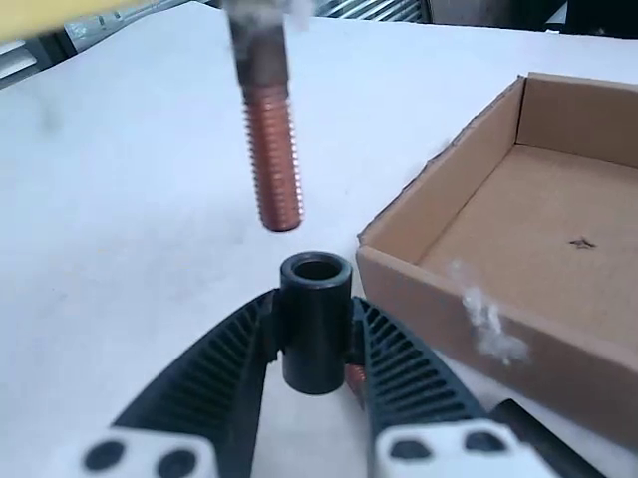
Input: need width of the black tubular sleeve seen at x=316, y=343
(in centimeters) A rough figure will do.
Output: Maybe 2 centimeters.
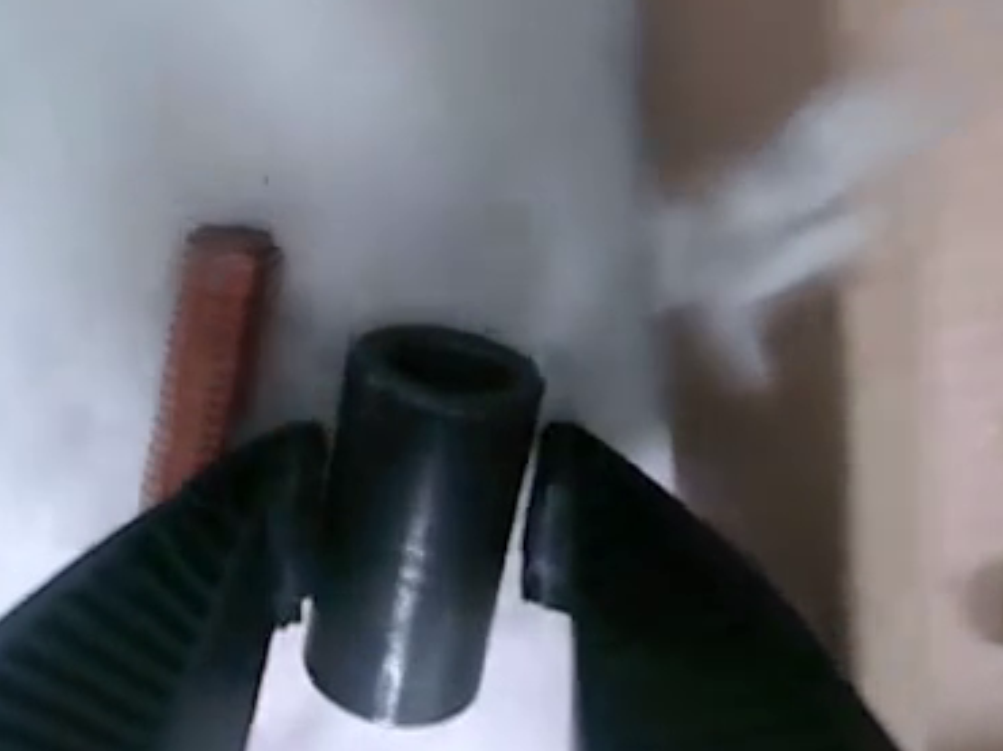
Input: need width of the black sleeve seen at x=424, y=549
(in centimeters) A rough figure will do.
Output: Maybe 2 centimeters.
